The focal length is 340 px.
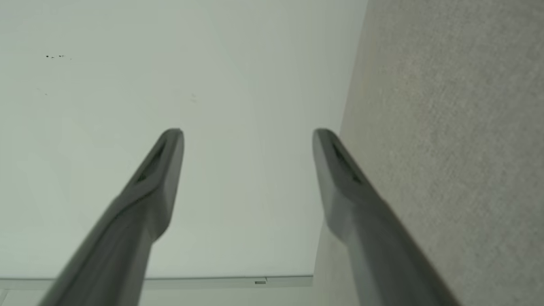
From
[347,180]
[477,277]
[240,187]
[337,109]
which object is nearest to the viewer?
[347,180]

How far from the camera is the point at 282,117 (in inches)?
27.11

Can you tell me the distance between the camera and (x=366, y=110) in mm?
360

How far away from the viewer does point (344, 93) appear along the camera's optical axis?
2.153 feet

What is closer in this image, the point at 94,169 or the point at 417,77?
the point at 417,77

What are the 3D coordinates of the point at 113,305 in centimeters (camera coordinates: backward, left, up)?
(-6.2, 3.0, -2.9)

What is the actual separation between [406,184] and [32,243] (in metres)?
1.059

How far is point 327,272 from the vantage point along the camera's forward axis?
54.9 centimetres

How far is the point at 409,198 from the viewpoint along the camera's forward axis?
26.7 centimetres

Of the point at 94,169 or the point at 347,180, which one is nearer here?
the point at 347,180

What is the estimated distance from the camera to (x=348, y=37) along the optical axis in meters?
0.580

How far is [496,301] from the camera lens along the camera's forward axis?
18.6 centimetres

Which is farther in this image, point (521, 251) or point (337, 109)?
point (337, 109)

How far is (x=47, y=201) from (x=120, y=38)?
1.708 ft

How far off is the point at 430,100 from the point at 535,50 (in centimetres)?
8.3

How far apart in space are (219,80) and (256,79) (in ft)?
0.236

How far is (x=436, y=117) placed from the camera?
227 mm

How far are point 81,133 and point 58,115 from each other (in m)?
0.059

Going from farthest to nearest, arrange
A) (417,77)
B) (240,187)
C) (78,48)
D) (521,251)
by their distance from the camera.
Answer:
(240,187) > (78,48) > (417,77) > (521,251)

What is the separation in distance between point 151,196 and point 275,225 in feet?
2.797

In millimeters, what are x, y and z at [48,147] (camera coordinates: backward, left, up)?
(-708, 502, 10)

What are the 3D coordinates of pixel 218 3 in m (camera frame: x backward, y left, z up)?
(-0.531, 0.089, 0.250)

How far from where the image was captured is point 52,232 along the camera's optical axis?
90.0 cm
